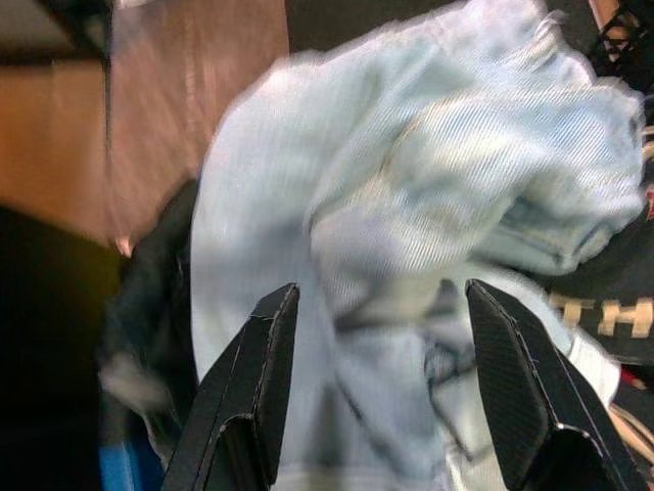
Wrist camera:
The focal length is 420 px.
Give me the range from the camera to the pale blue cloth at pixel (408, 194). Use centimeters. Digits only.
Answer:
13
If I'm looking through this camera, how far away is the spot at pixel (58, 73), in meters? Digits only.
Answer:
0.83
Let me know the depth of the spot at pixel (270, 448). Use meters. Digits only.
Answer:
0.08
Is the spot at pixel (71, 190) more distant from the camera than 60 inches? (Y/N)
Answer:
N.
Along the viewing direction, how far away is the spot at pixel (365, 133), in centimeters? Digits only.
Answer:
13
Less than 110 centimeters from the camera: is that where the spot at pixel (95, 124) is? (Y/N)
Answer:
Y.
